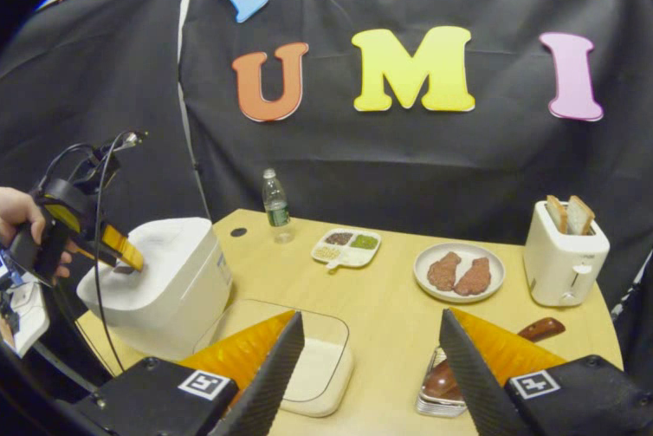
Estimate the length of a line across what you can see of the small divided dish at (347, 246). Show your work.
Physical span ≈ 17.4 cm
Edges: (313, 248), (377, 248)
Span in pixels = 377 − 313 = 64 px
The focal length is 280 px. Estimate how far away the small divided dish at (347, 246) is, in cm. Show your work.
Distance from the camera = focal length × physical span ÷ span in pixels = 280 × 17.4 ÷ 64 = 76.1 cm
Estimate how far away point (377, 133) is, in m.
0.839
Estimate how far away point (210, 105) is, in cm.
94.7
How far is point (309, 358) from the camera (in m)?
0.377
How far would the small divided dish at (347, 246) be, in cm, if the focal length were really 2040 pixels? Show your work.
Distance from the camera = focal length × physical span ÷ span in pixels = 2040 × 17.4 ÷ 64 = 554.6 cm
